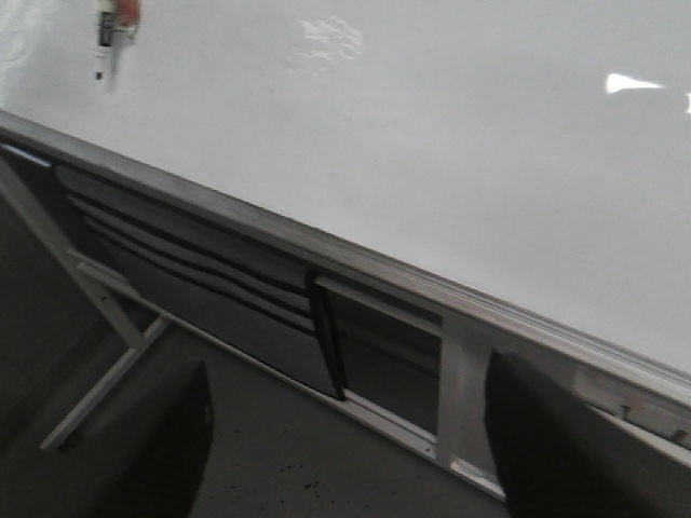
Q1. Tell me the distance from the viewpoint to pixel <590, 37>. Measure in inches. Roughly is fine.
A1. approximately 11 inches

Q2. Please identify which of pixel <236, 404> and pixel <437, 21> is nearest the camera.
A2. pixel <437, 21>

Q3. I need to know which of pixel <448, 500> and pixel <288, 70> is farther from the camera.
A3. pixel <448, 500>

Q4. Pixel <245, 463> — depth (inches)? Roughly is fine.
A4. approximately 45 inches

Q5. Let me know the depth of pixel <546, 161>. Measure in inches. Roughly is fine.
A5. approximately 12 inches

